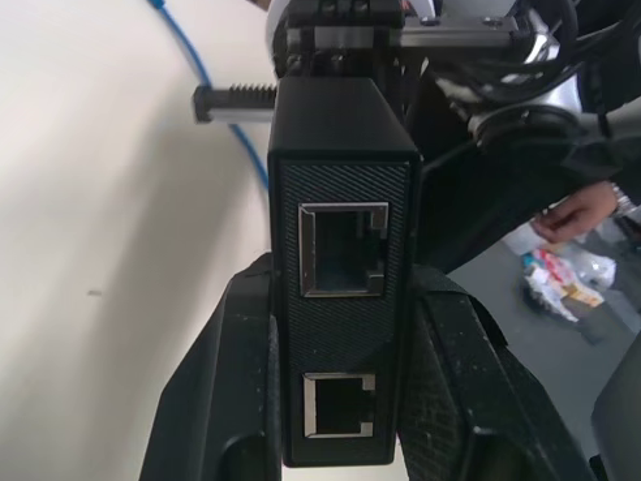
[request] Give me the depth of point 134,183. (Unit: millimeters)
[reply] Its depth is about 261 mm.
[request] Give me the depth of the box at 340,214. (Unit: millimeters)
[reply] Its depth is about 74 mm.
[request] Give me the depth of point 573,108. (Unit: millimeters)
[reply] Its depth is about 308 mm.
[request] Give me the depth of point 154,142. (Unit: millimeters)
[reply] Its depth is about 293 mm.
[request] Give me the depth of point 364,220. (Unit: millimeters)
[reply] Its depth is about 74 mm.
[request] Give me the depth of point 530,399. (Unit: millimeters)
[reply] Its depth is about 63 mm.
